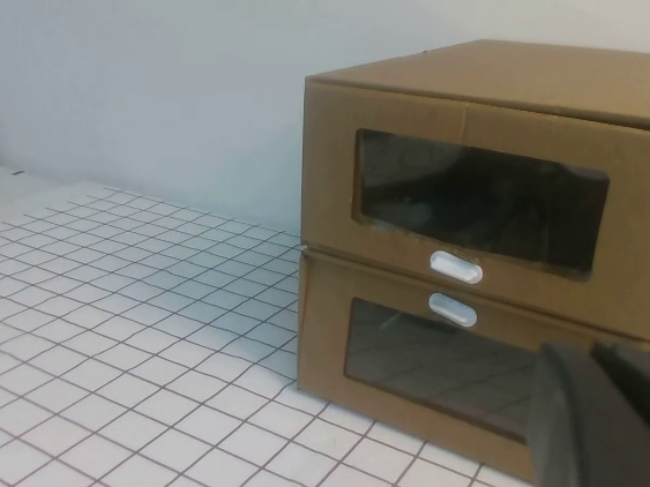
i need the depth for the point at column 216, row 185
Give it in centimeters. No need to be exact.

109 cm.

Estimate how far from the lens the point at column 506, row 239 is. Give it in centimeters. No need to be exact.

47 cm.

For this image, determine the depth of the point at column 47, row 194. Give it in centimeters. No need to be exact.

118 cm.

